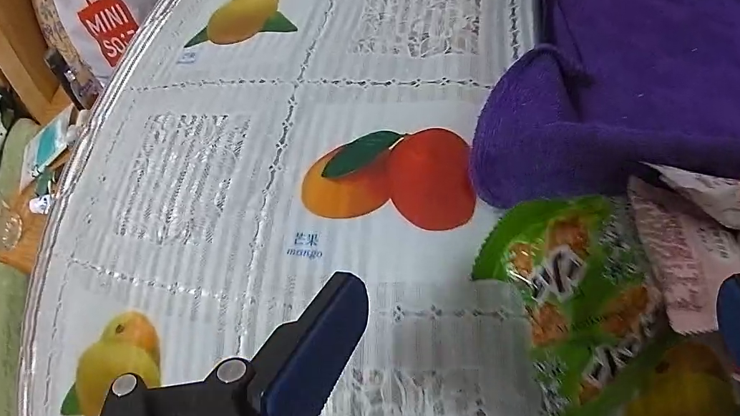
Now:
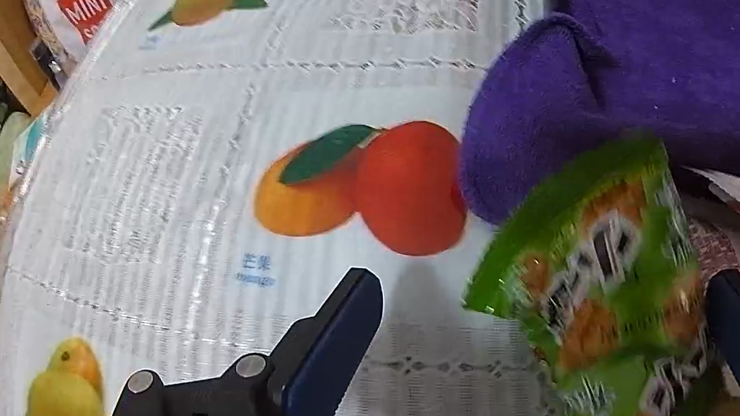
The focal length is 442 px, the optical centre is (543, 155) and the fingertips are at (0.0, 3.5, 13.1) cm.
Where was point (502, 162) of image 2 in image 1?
[502, 159]
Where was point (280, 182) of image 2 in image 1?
[323, 177]
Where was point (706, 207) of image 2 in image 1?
[658, 193]
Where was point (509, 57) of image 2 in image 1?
[507, 79]
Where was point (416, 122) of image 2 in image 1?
[433, 129]
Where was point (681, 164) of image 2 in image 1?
[638, 160]
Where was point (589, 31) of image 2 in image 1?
[570, 57]
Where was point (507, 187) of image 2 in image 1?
[505, 178]
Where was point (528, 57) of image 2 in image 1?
[521, 79]
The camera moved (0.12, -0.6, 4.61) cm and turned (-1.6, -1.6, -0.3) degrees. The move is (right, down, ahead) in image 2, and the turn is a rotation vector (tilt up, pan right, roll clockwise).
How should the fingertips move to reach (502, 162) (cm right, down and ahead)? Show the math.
Same point in image 1: (502, 159)
Lens distortion: small
Without the rotation = (502, 159) rotated by (1.6, 1.6, 0.3) degrees = (514, 146)
Disparity in y = 146 − 162 = -16 px
Pixels from centre = 146 − 155 = -9 px
Depth = (focal length × move down − pixels from centre × move ahead) / disparity = (442 × (-0.6) − (-9) × 4.61) / (-16) = (-265.2 − (-41.49)) / (-16) = -223.71 / (-16) = 14.0 cm
Right of the camera = (x − centre x) × depth / focal length = (502 − 543) × 14.0 / 442 = -1.3 cm
Down from the camera = (y − centre y) × depth / focal length = (162 − 155) × 14.0 / 442 = 0.2 cm
From the fingertips = (right, down, depth) − fingertips = (-1.3, 0.2, 14.0) − (0.0, 3.5, 13.1) = (-1.3, -3.3, 0.9) cm
Between the fingers? no
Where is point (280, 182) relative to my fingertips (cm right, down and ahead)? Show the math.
Same point in image 1: (323, 177)
Lens distortion: too large to triangulate
Estimated depth ≈ 14.3 cm
Right of the camera ≈ -9.8 cm
Down from the camera ≈ 1.0 cm
From the fingertips = (right, down, depth) − fingertips = (-9.8, 1.0, 14.3) − (0.0, 3.5, 13.1) = (-9.8, -2.5, 1.2) cm
Between the fingers? no
